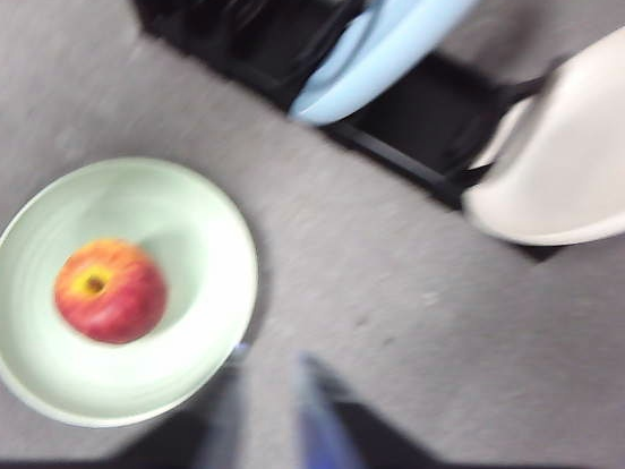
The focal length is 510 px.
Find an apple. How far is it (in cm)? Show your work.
Position in the image: (111, 291)
Edges: (73, 254), (149, 330)
Size in the image = sqrt((149 - 73)^2 + (330 - 254)^2) = 107 px
True size: about 7.2 cm
Depth = focal length * true size / size in the image = 510 * 7.2 / 107 = 34.3 cm
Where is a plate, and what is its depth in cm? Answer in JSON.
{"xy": [200, 238], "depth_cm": 40.7}
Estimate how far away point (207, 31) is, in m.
0.44
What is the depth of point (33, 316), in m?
0.38
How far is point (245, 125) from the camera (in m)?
0.44
